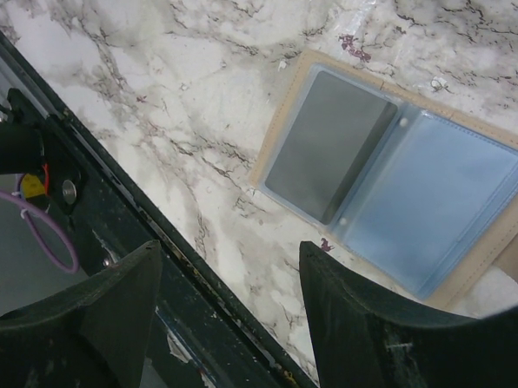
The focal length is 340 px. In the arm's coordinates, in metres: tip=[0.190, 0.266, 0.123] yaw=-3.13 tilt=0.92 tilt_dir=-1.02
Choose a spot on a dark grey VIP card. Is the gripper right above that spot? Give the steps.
Dark grey VIP card: pixel (341, 122)
Where the gripper would land: (317, 217)
Error right in the image ~ 0.017 m
Error up in the image ~ 0.061 m
Image right, in the arm's axes = (cos(yaw), sin(yaw)) = (cos(-3.13), sin(-3.13)) = (-1.000, -0.012)
Image up, in the arm's axes = (-sin(yaw), cos(yaw)) = (0.012, -1.000)
Move = error right * image right + error up * image up = 0.017 * (-1.000, -0.012) + 0.061 * (0.012, -1.000) = (-0.016, -0.061) m
Goal = tip + move = (0.190, 0.266) + (-0.016, -0.061) = (0.174, 0.205) m
Length of the move = sqrt((-0.016)**2 + (-0.061)**2) = 0.063 m
Lined up (within 0.02 m)? 0.063 >= 0.02, so no
